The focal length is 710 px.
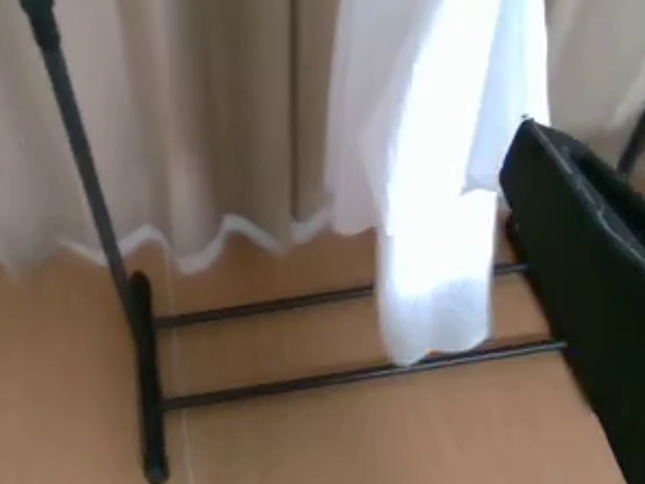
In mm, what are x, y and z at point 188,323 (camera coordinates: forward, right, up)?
(1342, -255, -154)

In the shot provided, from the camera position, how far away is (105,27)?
0.985m

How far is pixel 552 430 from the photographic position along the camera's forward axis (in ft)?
4.127

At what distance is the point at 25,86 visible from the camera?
1028 mm

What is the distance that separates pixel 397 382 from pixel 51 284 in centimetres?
69.2

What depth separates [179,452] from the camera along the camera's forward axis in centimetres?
120.1

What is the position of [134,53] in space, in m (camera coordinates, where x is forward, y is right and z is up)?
(1.027, -0.282, 0.283)

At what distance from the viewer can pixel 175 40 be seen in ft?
3.295

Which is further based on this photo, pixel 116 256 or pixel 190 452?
pixel 190 452

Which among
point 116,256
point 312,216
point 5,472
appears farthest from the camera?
point 312,216

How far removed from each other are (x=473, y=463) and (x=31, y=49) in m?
0.937

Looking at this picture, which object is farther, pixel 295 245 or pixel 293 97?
pixel 295 245

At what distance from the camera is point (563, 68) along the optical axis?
1318 mm

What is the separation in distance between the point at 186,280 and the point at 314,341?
0.281 m

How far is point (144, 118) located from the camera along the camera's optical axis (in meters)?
1.137

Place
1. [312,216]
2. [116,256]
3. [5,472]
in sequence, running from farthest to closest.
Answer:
[312,216]
[5,472]
[116,256]

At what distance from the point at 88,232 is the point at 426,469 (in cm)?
72.8

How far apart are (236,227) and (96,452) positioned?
0.508 meters

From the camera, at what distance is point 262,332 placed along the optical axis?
1344mm

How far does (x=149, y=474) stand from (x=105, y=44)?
68.9 cm

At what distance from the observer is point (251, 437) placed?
1.224 m

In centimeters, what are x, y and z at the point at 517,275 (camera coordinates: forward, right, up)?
(143.6, 35.6, -5.9)

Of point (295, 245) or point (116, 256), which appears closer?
point (116, 256)
